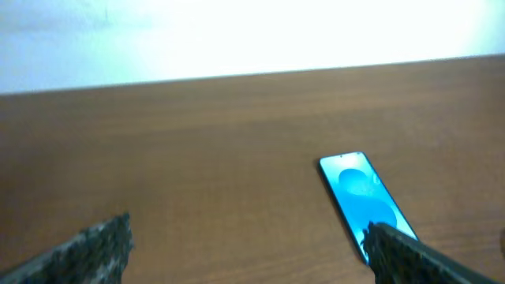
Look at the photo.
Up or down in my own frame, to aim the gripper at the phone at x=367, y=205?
It's down in the gripper's frame.
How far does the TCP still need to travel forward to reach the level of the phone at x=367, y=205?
That'd be 195 millimeters.
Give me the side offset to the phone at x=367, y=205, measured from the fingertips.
Roughly 151 millimeters right.
